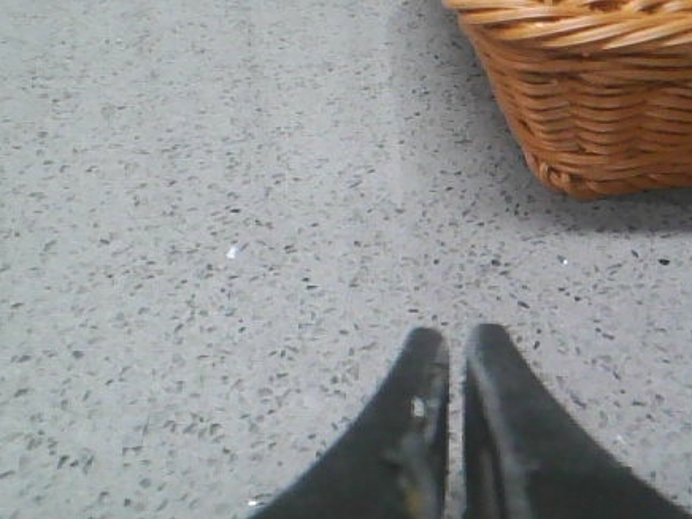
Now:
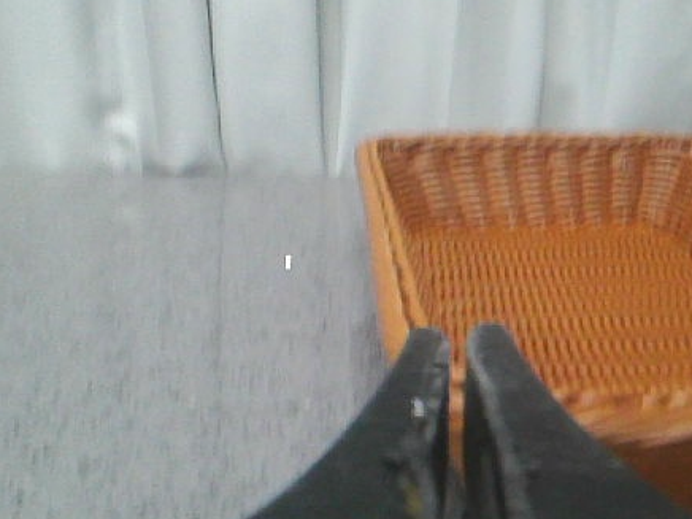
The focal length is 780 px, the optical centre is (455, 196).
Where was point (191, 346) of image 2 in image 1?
[213, 7]
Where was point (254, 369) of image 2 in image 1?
[283, 28]
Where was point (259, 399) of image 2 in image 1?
[289, 55]
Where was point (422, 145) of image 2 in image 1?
out of view
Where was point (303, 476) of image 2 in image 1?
on the gripper
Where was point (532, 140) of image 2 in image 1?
out of view
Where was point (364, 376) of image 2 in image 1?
[402, 38]
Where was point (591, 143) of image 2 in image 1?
out of view
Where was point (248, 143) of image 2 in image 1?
out of view
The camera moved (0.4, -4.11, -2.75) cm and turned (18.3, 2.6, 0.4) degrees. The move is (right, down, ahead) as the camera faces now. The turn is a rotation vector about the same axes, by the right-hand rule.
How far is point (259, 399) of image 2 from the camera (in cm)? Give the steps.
Same point in image 1: (289, 55)
Lens distortion: small
Without the rotation = (289, 55) rotated by (-18.3, -2.6, -0.4) degrees = (252, 308)
Shift in y = 308 - 399 = -91 px
Pixels from centre = 308 - 196 = 112 px
Depth = (focal length * move down - pixels from centre * move ahead) / shift = (780 * (-4.11) - 112 * (-2.75)) / (-91) = (-3205.8 - (-308)) / (-91) = -2897.8 / (-91) = 31.8 cm
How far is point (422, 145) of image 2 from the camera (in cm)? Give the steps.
Same point in image 1: out of view, so can't triangulate
Depth ≈ 50.8 cm
